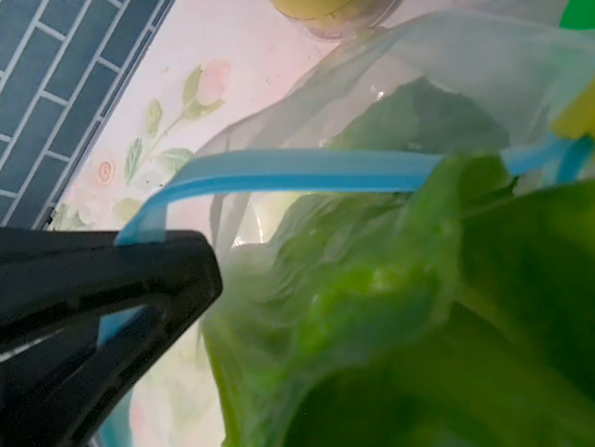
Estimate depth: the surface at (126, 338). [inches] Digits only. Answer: 4.2
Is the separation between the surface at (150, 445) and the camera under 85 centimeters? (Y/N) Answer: Y
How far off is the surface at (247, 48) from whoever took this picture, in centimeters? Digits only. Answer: 48.1
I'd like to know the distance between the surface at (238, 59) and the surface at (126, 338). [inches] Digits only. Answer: 16.3
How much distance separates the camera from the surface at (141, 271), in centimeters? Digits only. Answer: 9.8
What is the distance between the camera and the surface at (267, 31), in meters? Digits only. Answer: 0.473
